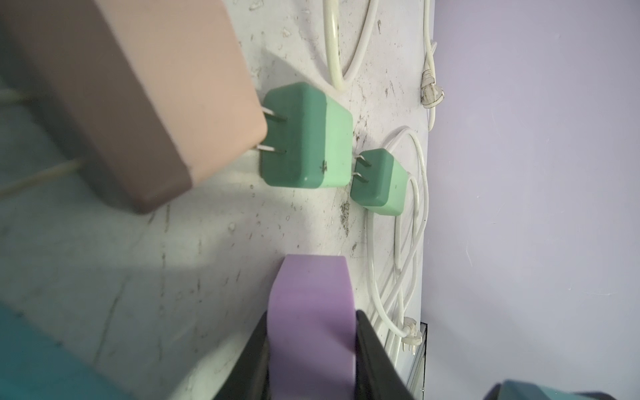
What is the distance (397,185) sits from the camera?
18.5 centimetres

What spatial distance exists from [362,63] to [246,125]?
159 mm

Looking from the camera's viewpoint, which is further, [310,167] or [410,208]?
[410,208]

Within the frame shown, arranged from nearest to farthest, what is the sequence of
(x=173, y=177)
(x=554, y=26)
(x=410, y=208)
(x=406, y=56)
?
(x=173, y=177) < (x=406, y=56) < (x=410, y=208) < (x=554, y=26)

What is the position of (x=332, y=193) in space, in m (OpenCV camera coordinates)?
(0.013, -0.002, 0.161)

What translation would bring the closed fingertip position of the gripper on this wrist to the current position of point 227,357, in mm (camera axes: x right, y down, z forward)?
(-37, 14, 3)

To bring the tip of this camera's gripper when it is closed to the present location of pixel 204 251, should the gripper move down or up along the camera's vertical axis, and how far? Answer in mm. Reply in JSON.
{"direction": "up", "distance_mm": 31}

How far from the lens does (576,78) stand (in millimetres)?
377

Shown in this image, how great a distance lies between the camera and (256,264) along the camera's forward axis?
0.11 metres

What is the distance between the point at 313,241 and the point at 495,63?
1.722 ft

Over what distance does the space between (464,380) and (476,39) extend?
0.69m

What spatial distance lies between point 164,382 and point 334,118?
0.12 m

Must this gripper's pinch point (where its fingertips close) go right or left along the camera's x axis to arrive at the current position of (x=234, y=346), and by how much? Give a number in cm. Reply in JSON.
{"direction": "left", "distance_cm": 3.5}

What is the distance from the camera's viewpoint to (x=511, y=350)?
18.23 inches

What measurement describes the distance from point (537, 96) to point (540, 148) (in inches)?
3.42

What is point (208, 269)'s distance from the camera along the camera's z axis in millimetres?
88

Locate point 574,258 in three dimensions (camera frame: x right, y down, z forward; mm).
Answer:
(463, 103, 399)

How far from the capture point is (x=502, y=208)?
0.45 m

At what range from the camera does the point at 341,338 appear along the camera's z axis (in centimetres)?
7.7

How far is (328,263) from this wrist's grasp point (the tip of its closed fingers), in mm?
27

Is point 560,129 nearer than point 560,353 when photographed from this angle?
Yes

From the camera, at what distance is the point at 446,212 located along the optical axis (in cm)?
50.1

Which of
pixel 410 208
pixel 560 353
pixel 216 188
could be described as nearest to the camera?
pixel 216 188

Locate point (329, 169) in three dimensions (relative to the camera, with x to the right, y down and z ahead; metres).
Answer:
(0.007, -0.012, 0.104)

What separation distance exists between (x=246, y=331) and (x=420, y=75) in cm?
40.8

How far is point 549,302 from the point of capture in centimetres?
42.3
